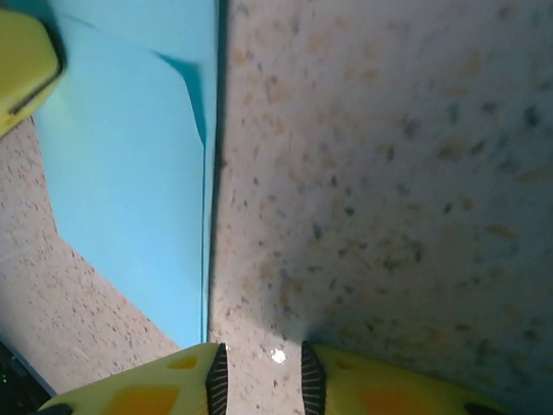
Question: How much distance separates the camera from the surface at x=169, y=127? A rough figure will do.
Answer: 9 cm.

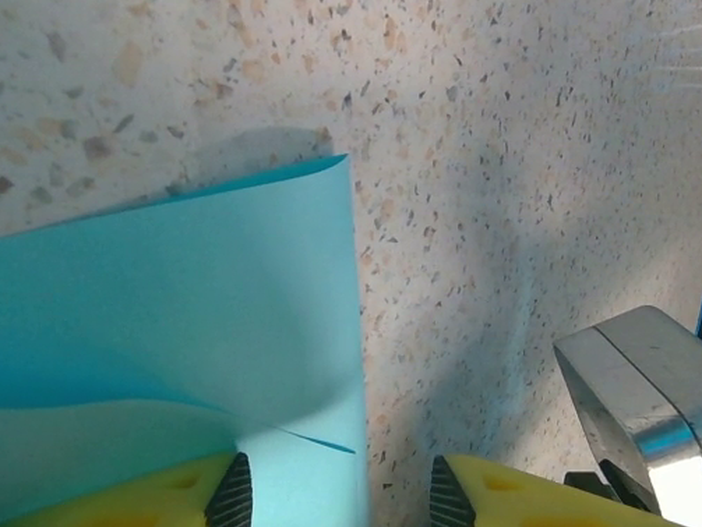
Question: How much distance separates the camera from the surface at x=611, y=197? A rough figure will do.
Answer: 23 cm.

